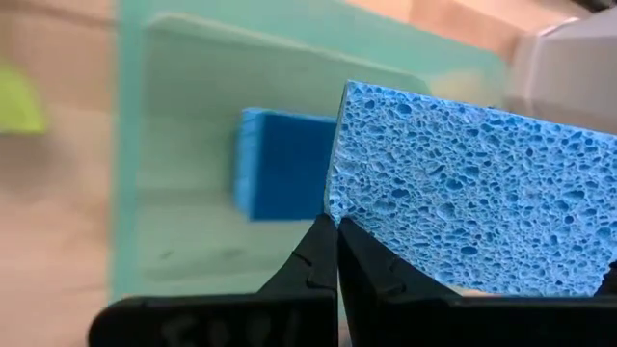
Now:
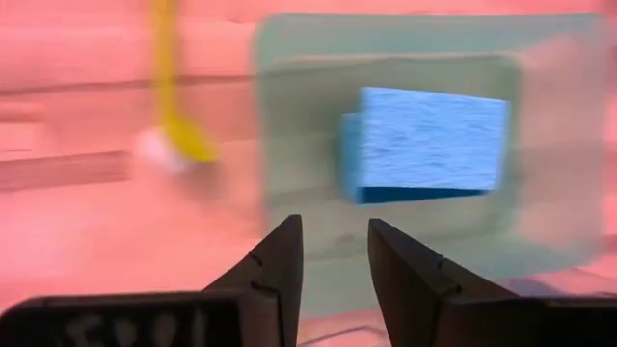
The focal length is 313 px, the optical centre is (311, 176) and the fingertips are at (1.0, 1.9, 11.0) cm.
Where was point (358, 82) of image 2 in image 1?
[265, 74]
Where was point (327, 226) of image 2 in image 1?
[210, 235]
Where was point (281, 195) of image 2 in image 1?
[149, 193]
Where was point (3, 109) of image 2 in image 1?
out of view
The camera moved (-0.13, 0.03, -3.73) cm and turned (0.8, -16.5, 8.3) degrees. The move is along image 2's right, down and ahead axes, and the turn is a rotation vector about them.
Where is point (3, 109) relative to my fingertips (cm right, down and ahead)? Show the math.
Same point in image 1: out of view, so can't triangulate
Depth by eye ≈ 20.9 cm
Right of the camera ≈ -20.8 cm
Down from the camera ≈ -4.6 cm
Offset = (right, down, depth) - fingertips = (-20.8, -4.6, 20.9) - (1.0, 1.9, 11.0) = (-21.8, -6.5, 9.9) cm
If I closed now, would that point be between the fingertips? no
